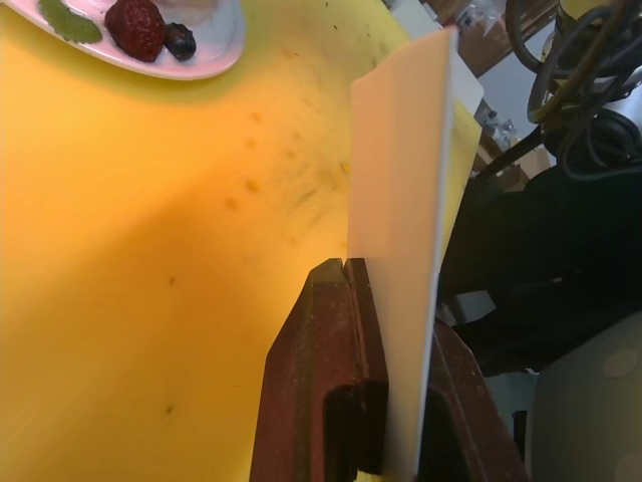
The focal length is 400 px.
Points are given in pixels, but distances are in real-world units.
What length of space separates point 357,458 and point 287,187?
137 millimetres

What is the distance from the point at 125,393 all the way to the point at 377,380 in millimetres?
80

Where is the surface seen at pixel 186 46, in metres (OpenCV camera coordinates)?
(-0.054, -0.075, 0.153)

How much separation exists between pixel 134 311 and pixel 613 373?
23.9cm

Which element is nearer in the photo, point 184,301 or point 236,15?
point 184,301

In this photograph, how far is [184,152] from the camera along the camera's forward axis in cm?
15.2

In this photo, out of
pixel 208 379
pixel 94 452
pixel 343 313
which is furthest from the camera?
pixel 208 379

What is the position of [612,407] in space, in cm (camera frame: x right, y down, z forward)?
(14.7, 8.7, 19.9)

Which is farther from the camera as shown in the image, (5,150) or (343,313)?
(5,150)

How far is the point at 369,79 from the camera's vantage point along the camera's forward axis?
0.076 meters

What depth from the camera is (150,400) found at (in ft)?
0.355

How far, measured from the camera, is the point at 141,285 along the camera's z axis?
119 millimetres

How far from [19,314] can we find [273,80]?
165 millimetres

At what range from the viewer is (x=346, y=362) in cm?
6.1

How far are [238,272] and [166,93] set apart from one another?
8.0cm

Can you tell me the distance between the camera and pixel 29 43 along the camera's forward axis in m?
0.131

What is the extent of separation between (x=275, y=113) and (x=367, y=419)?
173 millimetres

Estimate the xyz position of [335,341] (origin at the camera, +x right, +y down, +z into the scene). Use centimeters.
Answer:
(0.2, 1.7, 6.3)

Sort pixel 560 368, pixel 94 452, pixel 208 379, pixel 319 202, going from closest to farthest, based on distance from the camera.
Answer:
pixel 94 452, pixel 208 379, pixel 319 202, pixel 560 368

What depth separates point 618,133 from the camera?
0.276m

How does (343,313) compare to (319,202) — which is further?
(319,202)

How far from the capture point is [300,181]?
0.192 metres

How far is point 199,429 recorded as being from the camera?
11.3 centimetres
